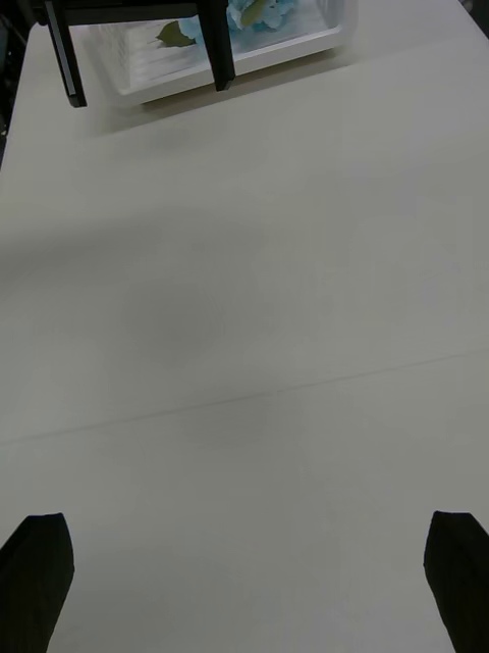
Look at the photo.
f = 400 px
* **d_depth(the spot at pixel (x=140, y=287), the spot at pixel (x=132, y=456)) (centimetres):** 8.8
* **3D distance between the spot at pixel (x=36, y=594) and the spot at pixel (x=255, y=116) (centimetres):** 59.1
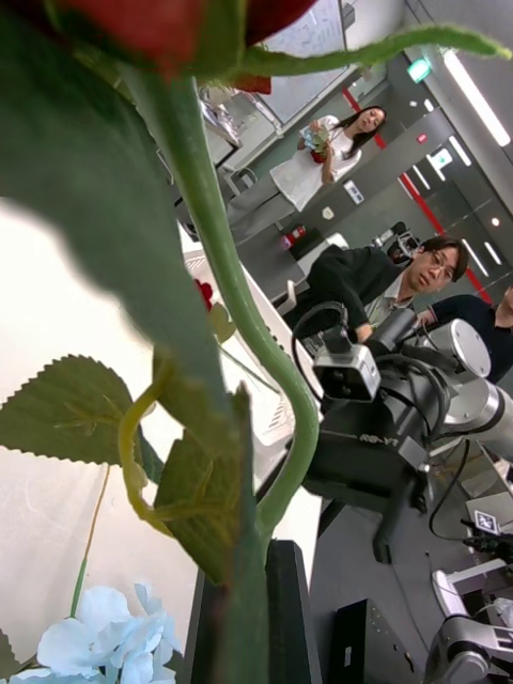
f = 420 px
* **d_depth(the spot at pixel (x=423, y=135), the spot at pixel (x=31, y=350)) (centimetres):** 472.8
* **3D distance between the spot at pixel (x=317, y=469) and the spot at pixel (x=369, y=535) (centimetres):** 280.0
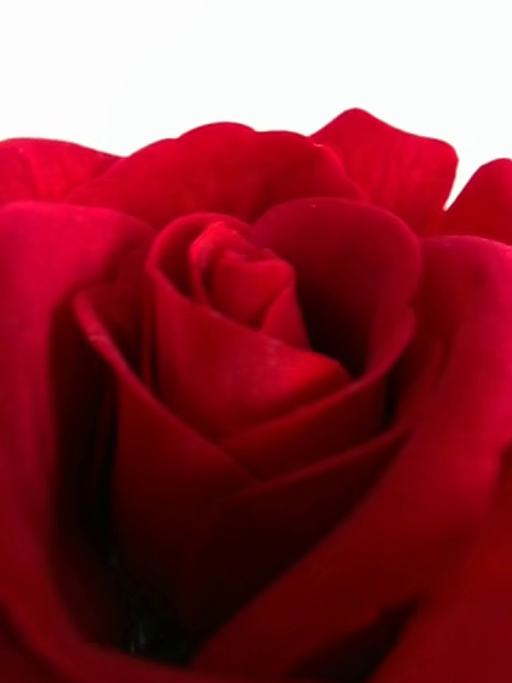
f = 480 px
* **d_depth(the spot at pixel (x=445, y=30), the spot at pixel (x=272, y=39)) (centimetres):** 7.5
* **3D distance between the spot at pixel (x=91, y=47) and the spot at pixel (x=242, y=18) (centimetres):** 8.6
